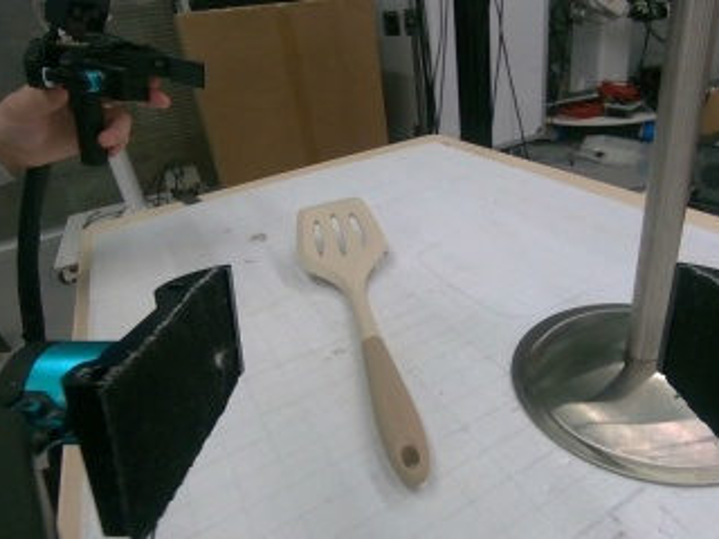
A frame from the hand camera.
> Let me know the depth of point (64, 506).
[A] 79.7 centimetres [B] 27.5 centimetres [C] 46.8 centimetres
B
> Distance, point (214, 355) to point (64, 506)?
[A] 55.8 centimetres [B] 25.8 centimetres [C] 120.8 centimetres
B
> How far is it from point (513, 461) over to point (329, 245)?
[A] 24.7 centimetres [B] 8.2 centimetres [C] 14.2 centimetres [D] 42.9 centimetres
A
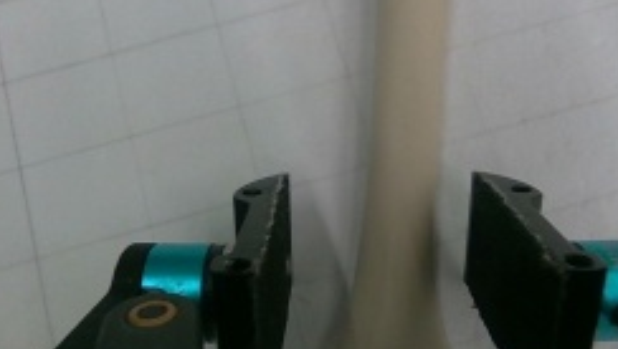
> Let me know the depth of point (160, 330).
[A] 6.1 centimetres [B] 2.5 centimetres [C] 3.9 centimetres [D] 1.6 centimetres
A
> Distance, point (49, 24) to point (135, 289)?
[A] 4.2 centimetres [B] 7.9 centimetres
B
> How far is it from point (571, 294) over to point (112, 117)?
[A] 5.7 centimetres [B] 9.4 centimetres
B
